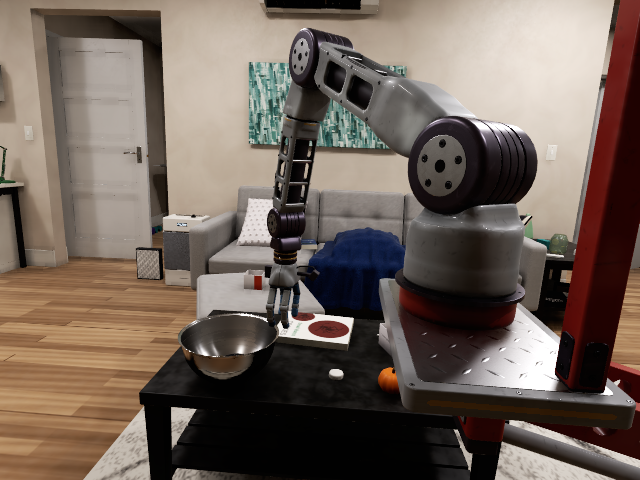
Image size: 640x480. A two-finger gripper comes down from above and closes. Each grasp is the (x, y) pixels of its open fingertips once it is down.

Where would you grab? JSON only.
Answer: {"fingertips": [[325, 376], [347, 377]]}

